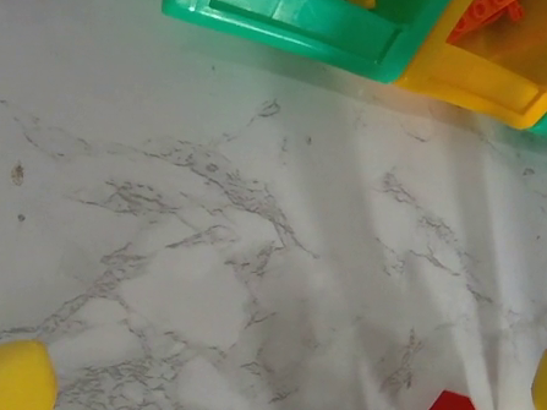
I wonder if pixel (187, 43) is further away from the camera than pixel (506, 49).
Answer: No
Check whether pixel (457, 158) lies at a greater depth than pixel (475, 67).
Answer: Yes
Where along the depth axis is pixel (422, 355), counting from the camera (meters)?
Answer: 0.280 metres
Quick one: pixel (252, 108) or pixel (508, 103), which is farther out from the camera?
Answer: Pixel (508, 103)
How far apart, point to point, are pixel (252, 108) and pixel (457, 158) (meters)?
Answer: 0.152 metres
